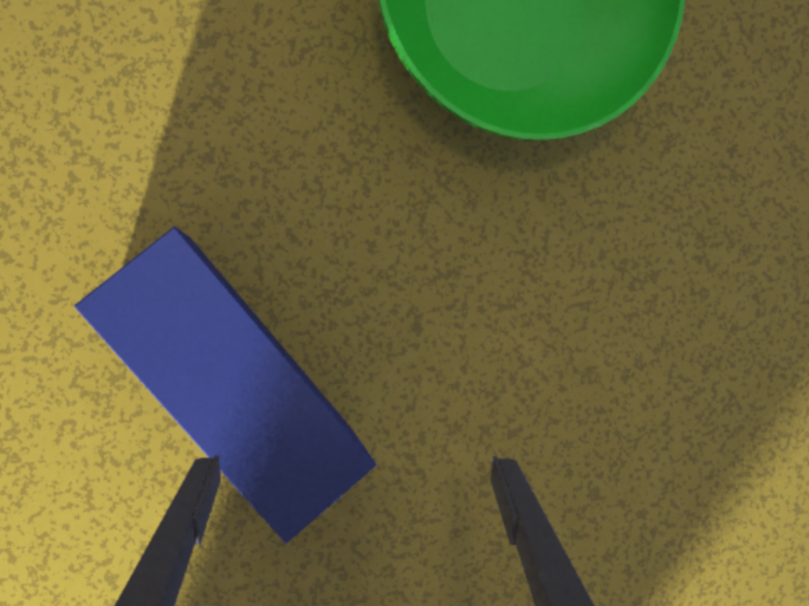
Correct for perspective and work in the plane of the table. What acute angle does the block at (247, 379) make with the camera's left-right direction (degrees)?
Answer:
about 51 degrees
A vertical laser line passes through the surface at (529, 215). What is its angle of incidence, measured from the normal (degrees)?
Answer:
about 0 degrees
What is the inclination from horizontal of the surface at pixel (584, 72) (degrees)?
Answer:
about 38 degrees
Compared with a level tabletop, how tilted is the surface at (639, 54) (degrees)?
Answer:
about 56 degrees
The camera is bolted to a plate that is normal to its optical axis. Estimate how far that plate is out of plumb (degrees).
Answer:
about 77 degrees
